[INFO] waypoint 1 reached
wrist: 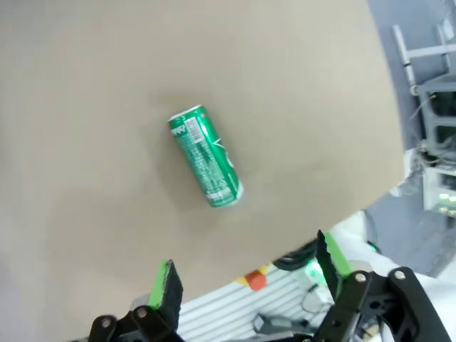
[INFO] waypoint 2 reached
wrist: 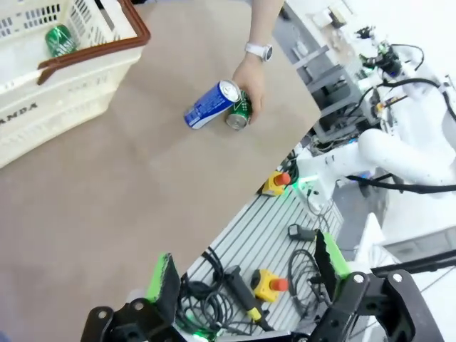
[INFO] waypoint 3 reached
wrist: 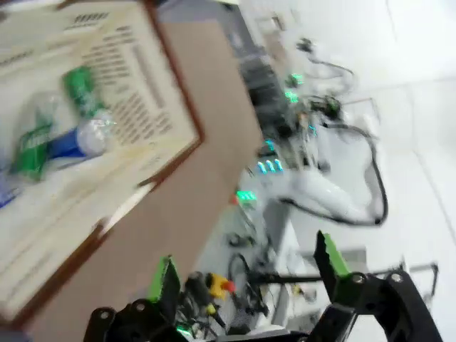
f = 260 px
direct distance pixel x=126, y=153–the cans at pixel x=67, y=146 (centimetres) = 18.2
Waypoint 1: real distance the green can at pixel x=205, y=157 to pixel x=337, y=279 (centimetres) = 23.6
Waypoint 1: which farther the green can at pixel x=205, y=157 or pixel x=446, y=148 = pixel x=446, y=148
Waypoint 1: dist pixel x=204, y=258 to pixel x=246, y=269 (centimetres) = 7.7
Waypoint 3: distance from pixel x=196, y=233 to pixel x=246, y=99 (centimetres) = 69.4
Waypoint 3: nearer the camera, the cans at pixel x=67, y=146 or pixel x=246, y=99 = cans at pixel x=67, y=146
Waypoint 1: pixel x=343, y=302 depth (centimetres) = 7.3
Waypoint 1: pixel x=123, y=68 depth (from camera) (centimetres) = 30.2
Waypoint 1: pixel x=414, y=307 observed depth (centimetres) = 6.3
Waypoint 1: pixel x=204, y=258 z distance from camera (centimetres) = 38.3
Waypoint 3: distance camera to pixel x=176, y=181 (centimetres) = 64.4
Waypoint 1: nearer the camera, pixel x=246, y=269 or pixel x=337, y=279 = pixel x=337, y=279
